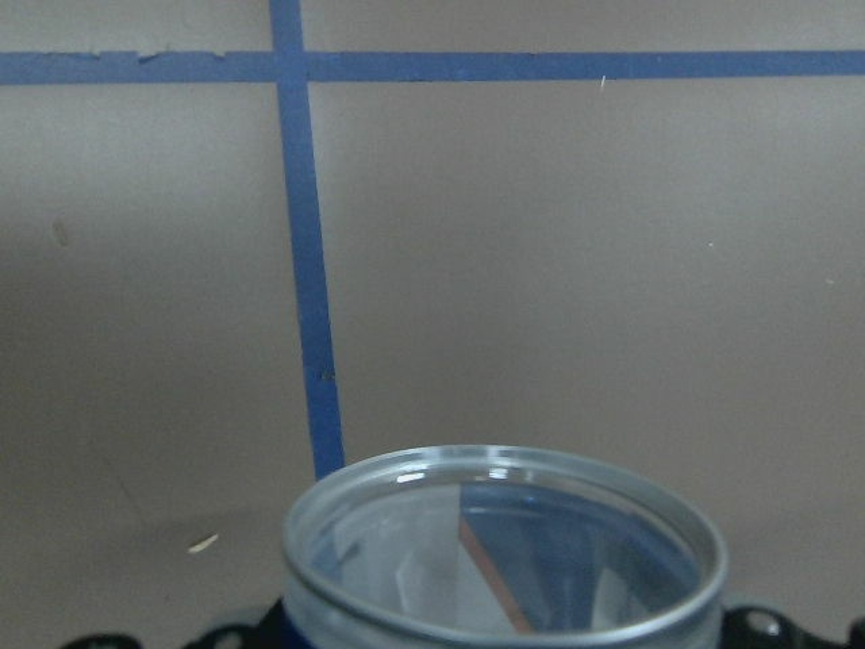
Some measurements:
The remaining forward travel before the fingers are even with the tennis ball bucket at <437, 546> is 47 mm.
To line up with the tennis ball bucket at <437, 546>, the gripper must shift left.
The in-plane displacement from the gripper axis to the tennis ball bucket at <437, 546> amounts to 12 mm to the left and 21 mm down.
